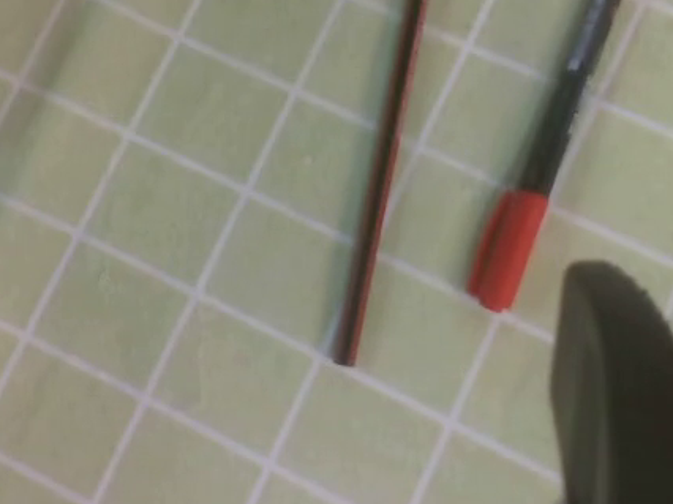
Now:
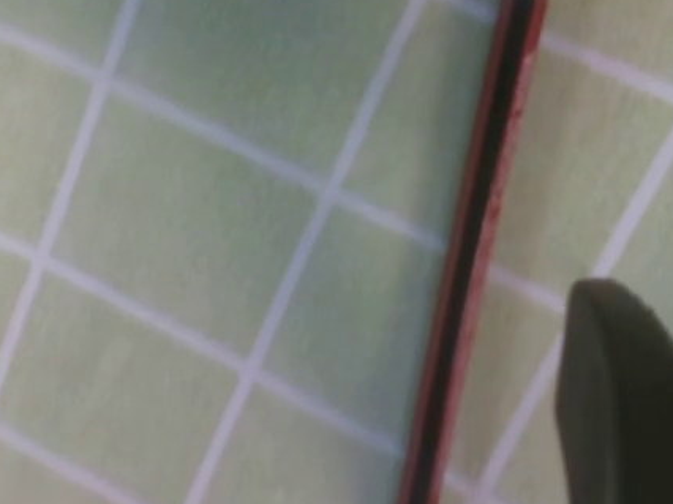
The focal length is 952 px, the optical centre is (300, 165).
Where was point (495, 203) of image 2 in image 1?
out of view
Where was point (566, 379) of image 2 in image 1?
on the gripper
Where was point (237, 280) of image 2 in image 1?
[289, 41]
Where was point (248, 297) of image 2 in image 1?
[295, 50]
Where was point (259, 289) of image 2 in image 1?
[301, 45]
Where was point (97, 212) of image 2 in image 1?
[212, 8]
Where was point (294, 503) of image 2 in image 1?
[313, 166]
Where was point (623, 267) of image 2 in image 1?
[487, 22]
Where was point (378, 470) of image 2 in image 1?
[362, 140]
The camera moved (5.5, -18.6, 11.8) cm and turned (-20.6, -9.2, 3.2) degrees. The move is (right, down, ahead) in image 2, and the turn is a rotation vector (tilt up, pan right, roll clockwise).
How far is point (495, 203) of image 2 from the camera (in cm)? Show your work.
In image 1: out of view, so can't triangulate
Depth: about 16.4 cm
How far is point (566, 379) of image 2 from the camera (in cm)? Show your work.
In image 1: it moves with the camera, so can't triangulate
Depth: about 11.6 cm
